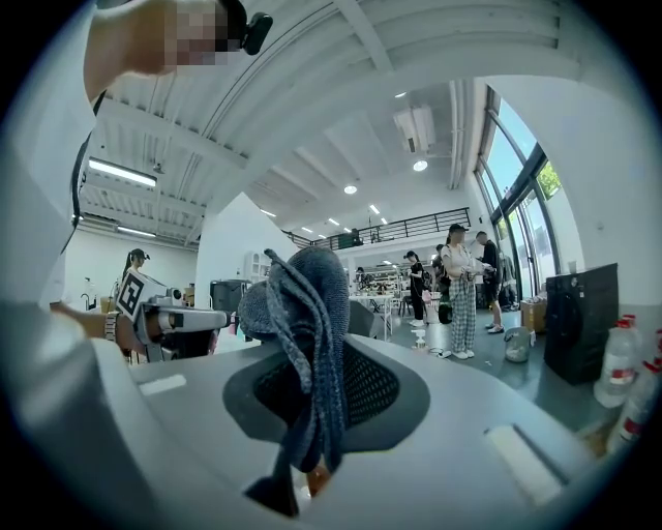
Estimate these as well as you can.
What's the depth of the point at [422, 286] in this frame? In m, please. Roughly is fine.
3.19 m
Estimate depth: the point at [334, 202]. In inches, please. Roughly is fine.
318 in
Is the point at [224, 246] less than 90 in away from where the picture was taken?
no
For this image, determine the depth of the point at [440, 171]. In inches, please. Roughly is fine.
210 in
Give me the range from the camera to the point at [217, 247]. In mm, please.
2987 mm
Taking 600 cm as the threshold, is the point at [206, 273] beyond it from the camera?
no
